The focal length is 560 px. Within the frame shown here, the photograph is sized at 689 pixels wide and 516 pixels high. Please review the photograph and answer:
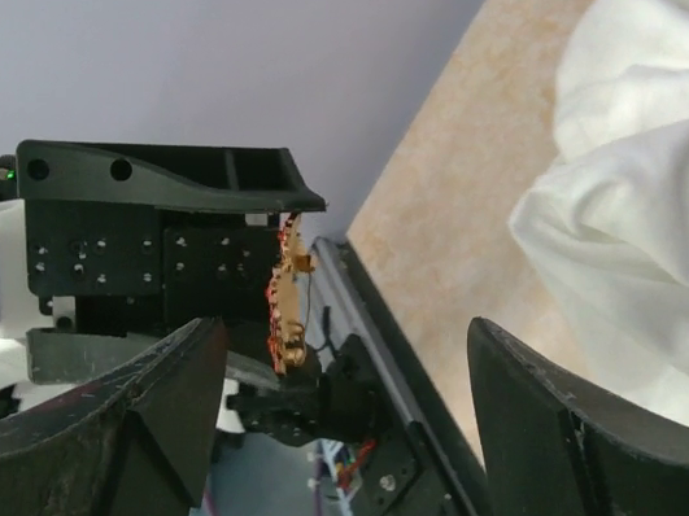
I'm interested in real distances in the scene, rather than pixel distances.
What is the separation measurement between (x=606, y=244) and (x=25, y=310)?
9.73 inches

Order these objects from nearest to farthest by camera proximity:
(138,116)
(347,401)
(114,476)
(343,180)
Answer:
(114,476) < (347,401) < (138,116) < (343,180)

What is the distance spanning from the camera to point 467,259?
53.0cm

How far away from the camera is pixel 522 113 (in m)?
0.527

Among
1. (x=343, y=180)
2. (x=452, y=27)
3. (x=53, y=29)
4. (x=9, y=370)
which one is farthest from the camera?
(x=343, y=180)

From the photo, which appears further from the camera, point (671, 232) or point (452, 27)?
point (452, 27)

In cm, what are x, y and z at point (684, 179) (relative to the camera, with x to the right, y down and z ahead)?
(13.8, -3.2, 22.3)

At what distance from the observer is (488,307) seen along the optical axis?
0.490m

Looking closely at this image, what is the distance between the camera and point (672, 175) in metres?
0.218

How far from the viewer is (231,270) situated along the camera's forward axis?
0.237m

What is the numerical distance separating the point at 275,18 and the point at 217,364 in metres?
0.600

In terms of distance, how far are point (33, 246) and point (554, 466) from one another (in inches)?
8.13

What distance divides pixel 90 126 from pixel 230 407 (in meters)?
0.389

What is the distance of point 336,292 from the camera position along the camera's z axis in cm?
71.7

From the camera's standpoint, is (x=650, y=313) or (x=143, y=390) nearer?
(x=143, y=390)

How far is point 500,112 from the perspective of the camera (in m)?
0.558

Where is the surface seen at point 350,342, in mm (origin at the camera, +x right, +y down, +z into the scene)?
(8, 96, 635)

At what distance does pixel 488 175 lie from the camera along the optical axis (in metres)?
0.543

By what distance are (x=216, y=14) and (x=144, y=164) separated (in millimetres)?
503

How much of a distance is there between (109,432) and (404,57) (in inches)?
27.70

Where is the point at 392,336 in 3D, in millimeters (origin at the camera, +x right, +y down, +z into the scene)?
(51, 83, 598)

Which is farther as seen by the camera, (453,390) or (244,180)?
(453,390)

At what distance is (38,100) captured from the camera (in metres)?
0.629
